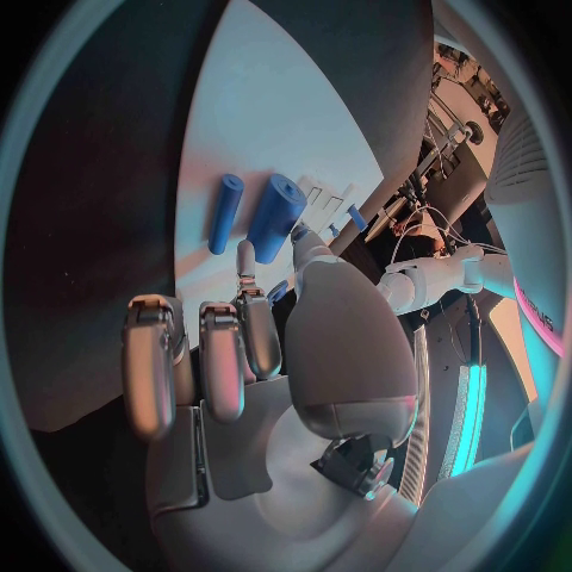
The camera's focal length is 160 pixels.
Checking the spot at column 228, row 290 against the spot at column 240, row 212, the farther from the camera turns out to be the spot at column 228, row 290.
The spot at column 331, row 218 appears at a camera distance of 252 mm.
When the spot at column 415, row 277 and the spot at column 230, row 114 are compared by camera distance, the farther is the spot at column 415, row 277.
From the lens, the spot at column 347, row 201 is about 238 mm away.
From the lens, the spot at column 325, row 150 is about 127 mm away.
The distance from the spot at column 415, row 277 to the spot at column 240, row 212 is 435 mm.
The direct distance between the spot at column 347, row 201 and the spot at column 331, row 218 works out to 35 mm.
